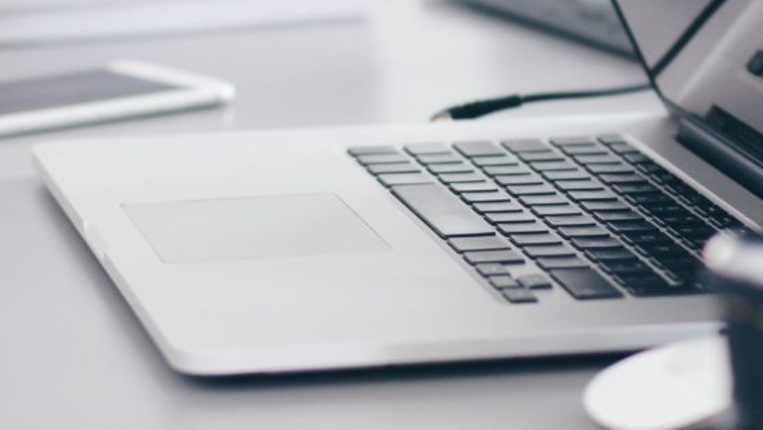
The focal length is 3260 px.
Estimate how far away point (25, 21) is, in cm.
137.3
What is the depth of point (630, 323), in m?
0.87
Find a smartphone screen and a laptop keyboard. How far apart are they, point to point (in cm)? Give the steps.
Smartphone screen: at (22, 94), depth: about 121.6 cm
Laptop keyboard: at (556, 216), depth: about 97.4 cm
Gap in the image plane: about 19.1 cm
Depth gap = 121.6 - 97.4 = 24.2 cm
Total distance = sqrt(gap in the image plane^2 + depth gap^2) = sqrt(19.1^2 + 24.2^2) = 30.8 cm
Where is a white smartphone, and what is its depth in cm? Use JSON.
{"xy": [23, 106], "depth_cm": 118.7}
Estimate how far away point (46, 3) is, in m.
1.37
